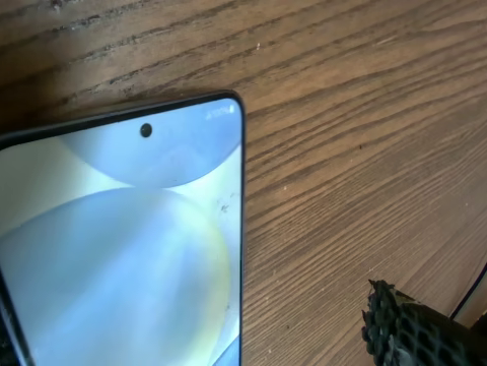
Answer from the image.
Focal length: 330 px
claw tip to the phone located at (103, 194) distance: 4 cm
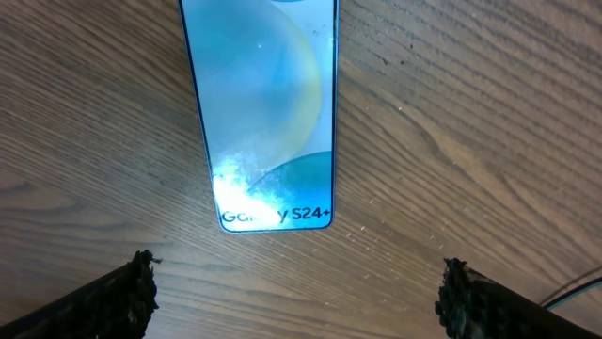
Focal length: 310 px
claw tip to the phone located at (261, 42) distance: 11 cm
